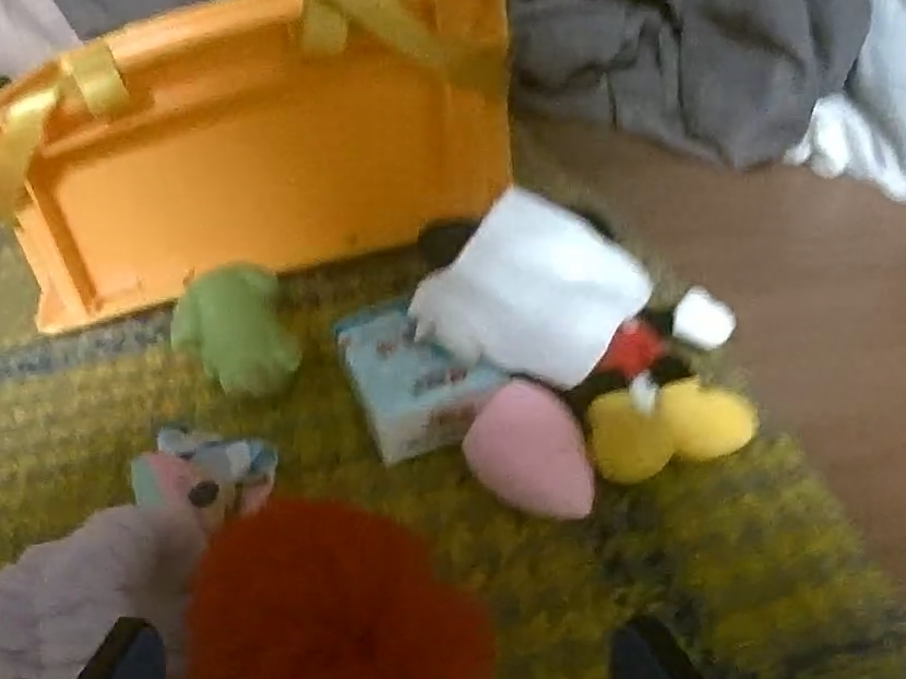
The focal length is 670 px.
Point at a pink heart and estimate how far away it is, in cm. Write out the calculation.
Position in the image: (535, 447)
Opposite edges: (479, 408), (593, 502)
Apparent size = √((593 - 479)² + (502 - 408)²) = 148 px
Actual size ≈ 4.9 cm
Depth = focal length · actual size / apparent size = 670 · 4.9 / 148 = 22.2 cm
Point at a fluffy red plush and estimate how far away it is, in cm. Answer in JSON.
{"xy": [338, 654], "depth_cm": 14.2}
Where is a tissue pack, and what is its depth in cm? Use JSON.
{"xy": [409, 386], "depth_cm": 24.3}
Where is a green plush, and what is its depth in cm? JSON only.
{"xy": [235, 337], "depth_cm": 27.6}
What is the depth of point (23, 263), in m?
0.451
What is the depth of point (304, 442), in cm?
27.0
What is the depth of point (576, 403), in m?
0.220
